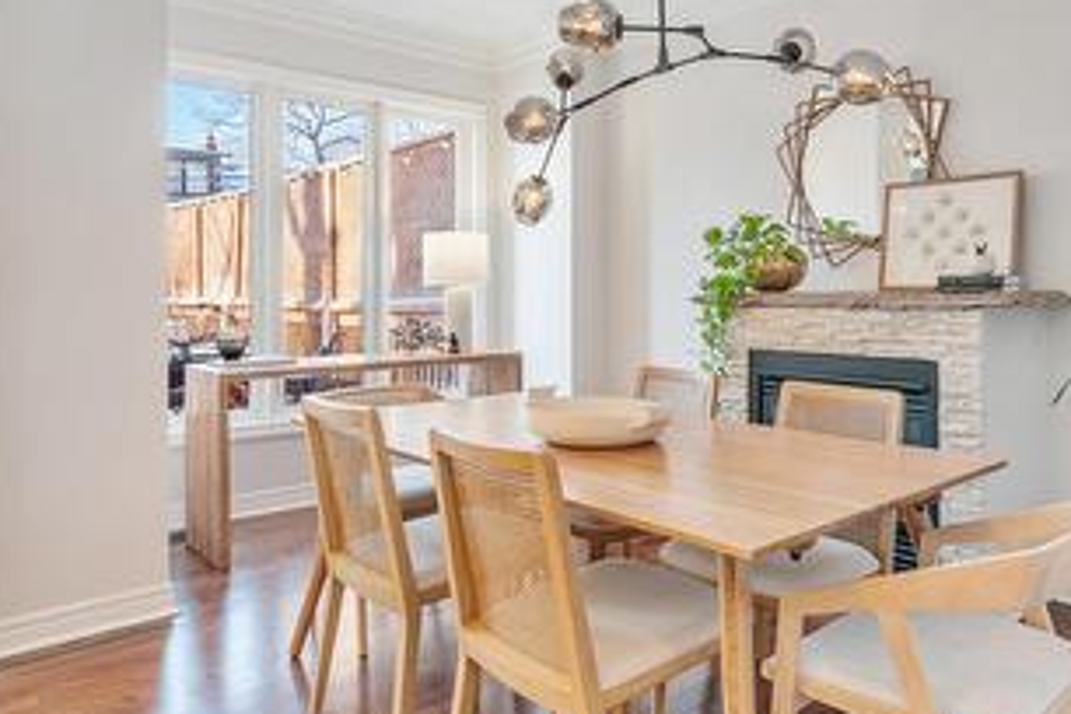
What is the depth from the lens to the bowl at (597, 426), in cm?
218.4
